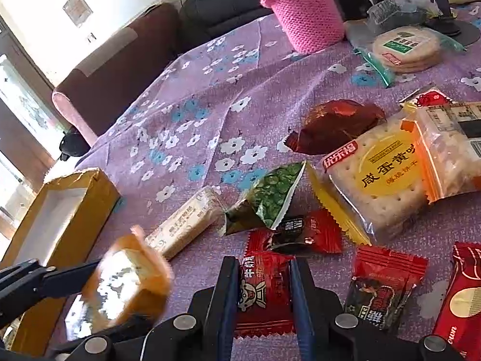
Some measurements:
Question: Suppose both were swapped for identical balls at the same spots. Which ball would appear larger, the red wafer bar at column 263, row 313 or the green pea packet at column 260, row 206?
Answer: the red wafer bar

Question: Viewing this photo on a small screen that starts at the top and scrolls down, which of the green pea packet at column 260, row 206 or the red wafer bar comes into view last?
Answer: the red wafer bar

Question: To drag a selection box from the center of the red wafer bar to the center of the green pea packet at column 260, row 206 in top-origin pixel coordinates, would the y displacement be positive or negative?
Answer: negative

